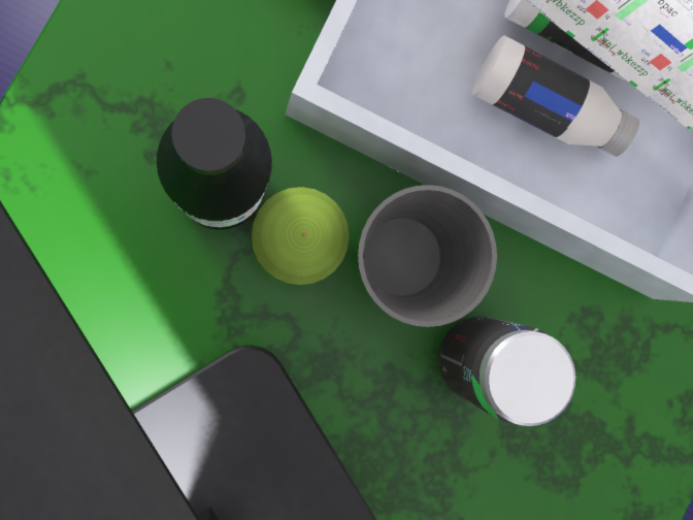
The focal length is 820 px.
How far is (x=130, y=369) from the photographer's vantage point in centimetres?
55.8

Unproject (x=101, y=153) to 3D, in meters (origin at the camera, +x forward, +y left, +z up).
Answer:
(0.556, 0.166, 0.072)

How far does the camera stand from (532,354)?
481 mm

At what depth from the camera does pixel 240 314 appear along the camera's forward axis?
22.36 inches

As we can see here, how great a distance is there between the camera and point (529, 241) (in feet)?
1.955

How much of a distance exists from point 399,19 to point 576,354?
0.893 ft

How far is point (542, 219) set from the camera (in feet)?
1.704

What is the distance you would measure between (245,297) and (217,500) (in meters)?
0.139

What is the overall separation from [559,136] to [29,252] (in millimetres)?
353

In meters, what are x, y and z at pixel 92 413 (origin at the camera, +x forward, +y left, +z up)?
(0.369, 0.114, -0.069)

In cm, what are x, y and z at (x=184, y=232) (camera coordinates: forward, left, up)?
(56.3, 11.2, 1.9)

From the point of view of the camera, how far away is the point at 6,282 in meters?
0.359

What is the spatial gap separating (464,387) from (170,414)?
0.645 ft

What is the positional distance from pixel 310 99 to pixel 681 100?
0.735 feet

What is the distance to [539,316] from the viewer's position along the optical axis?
0.597m

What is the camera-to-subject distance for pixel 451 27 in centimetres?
58.6

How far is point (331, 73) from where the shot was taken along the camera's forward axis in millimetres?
574

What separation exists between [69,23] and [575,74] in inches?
13.56
